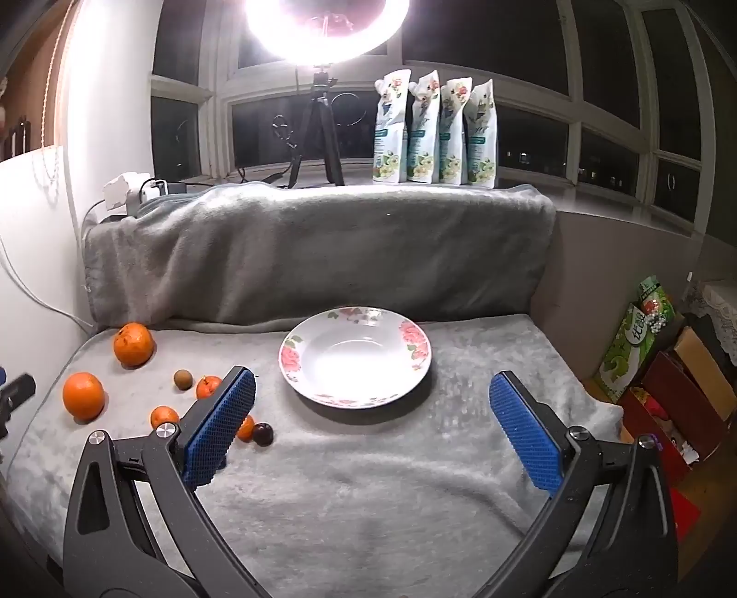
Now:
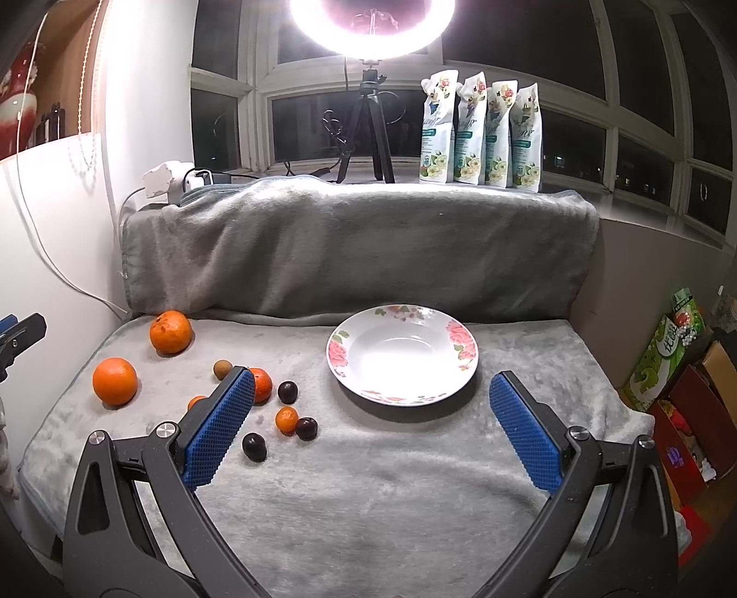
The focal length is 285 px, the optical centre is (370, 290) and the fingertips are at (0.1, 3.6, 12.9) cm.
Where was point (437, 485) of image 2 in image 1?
[394, 486]
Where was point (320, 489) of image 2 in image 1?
[279, 493]
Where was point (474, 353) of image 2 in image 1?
[427, 352]
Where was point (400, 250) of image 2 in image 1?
[350, 252]
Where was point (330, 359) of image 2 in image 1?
[283, 365]
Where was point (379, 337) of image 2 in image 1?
[332, 340]
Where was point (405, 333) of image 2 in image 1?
[358, 335]
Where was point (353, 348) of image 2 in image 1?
[306, 353]
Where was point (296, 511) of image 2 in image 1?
[257, 516]
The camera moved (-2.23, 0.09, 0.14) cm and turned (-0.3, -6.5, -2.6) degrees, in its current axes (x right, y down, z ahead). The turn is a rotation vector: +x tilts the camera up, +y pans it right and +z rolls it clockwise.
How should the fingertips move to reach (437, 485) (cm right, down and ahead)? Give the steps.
Match in image 1: (394, 486)
Lens distortion: too large to triangulate
Depth by eye ~ 19.7 cm
Right of the camera ~ 5.8 cm
Down from the camera ~ 16.8 cm
Offset = (right, down, depth) - fingertips = (5.8, 16.8, 19.7) - (0.1, 3.6, 12.9) = (5.7, 13.2, 6.8) cm
Would the fingertips close on that exact spot? no
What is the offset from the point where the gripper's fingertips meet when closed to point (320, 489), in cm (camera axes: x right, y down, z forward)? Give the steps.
Match in image 1: (279, 493)
Lens distortion: too large to triangulate
Depth by eye ~ 19.8 cm
Right of the camera ~ -4.3 cm
Down from the camera ~ 17.1 cm
Offset = (right, down, depth) - fingertips = (-4.3, 17.1, 19.8) - (0.1, 3.6, 12.9) = (-4.4, 13.5, 6.9) cm
Would the fingertips close on that exact spot? no
